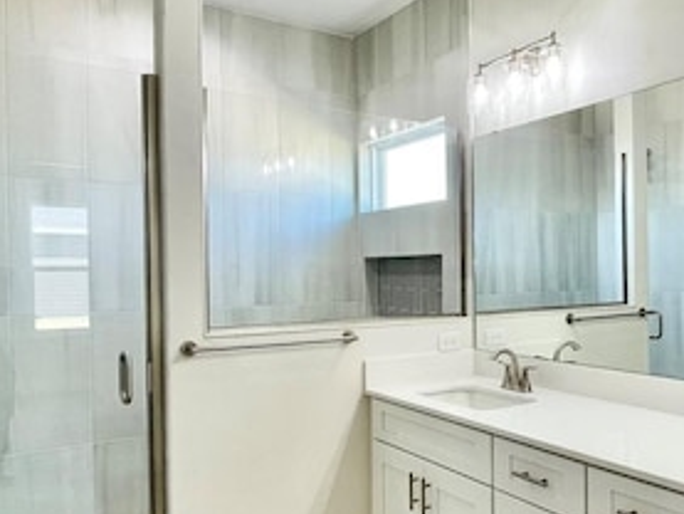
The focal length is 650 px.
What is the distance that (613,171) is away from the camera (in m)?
2.20

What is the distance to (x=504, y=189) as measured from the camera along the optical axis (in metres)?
2.69

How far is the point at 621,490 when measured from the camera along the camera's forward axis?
1.41 meters

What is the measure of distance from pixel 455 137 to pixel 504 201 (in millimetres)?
459

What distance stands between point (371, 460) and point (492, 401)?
53 cm

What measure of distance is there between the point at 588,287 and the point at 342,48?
2.19 m

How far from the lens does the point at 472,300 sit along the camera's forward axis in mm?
2798

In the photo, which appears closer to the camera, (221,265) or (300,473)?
(300,473)

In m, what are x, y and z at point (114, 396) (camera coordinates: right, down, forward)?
(-0.86, 0.56, 2.82)

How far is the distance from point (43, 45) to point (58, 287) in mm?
1147

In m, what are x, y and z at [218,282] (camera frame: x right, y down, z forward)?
(-0.48, 0.11, 2.93)

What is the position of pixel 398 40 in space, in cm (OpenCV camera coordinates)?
(34, -113, 344)

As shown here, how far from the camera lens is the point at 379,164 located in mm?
3362

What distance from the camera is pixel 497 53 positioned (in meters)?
2.75

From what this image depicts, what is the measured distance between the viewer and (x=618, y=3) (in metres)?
2.17

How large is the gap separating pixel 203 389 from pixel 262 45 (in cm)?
203

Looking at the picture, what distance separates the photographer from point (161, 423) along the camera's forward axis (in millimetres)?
2297

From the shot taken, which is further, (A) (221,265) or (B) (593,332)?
(A) (221,265)

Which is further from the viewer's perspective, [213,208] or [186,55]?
[213,208]

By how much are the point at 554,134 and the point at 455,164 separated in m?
0.60

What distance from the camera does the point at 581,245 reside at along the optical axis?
2.35 m
